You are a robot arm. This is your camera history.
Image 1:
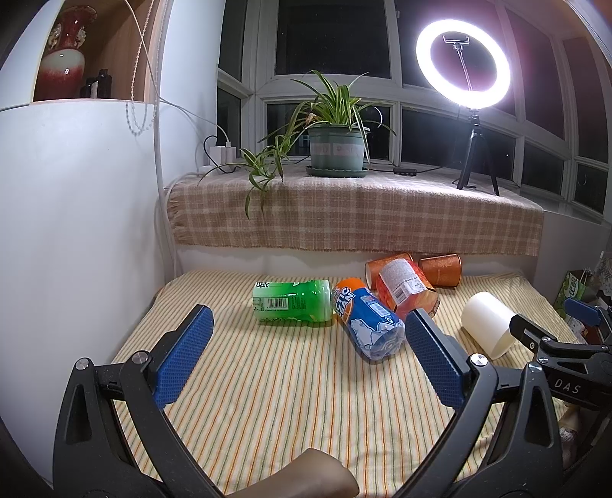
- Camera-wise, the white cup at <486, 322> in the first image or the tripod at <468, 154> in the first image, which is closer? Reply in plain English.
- Looking at the white cup at <486, 322> in the first image and the tripod at <468, 154> in the first image, what sits nearer the lens is the white cup.
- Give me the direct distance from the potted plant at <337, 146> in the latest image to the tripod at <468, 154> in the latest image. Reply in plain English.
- The actual distance between the potted plant at <337, 146> in the latest image and the tripod at <468, 154> in the latest image is close to 12.7 inches.
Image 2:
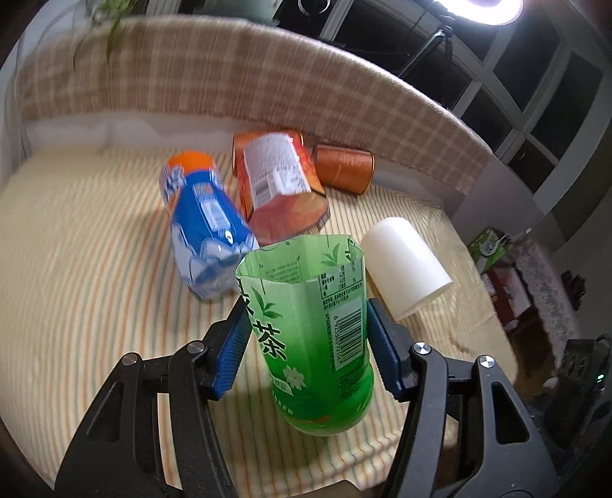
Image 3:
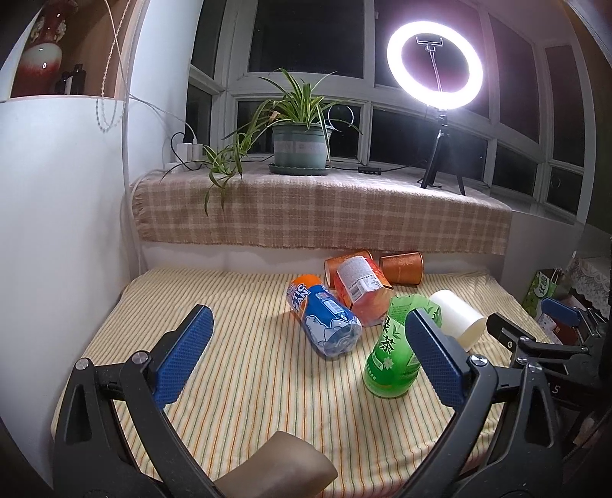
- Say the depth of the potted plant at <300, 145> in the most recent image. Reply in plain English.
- Seen from the camera, the potted plant at <300, 145> in the most recent image lies at a depth of 19.1 inches.
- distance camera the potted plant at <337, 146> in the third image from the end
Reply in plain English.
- The z-distance from the camera to the potted plant at <337, 146> in the third image from the end is 18.8 inches.
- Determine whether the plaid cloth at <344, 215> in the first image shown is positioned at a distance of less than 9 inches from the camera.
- no
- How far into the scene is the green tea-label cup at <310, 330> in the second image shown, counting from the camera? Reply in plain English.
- The estimated depth of the green tea-label cup at <310, 330> in the second image shown from the camera is 3.5 inches.
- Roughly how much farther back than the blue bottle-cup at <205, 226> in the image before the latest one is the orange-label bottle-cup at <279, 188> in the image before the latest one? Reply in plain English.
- The orange-label bottle-cup at <279, 188> in the image before the latest one is farther from the camera than the blue bottle-cup at <205, 226> in the image before the latest one by 1.5 inches.
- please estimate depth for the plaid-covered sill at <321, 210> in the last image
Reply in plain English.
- Along the camera's viewing axis, the plaid-covered sill at <321, 210> in the last image is 17.4 inches out.
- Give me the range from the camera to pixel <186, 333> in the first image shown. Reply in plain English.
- Pixel <186, 333> in the first image shown is at a depth of 3.2 inches.
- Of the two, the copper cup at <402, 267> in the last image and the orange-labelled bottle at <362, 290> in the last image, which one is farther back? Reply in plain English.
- Of the copper cup at <402, 267> in the last image and the orange-labelled bottle at <362, 290> in the last image, the more distant from the viewpoint is the copper cup.
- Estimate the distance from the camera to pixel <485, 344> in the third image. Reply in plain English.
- Judging by eye, pixel <485, 344> in the third image is 11.2 inches from the camera.
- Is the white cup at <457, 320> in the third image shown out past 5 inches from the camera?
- yes
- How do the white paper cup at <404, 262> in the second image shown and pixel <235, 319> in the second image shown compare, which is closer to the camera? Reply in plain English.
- Of the two, the white paper cup at <404, 262> in the second image shown and pixel <235, 319> in the second image shown, the one nearest the camera is pixel <235, 319> in the second image shown.
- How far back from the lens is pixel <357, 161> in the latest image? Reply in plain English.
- From where the picture was taken, pixel <357, 161> in the latest image is about 45.5 inches away.
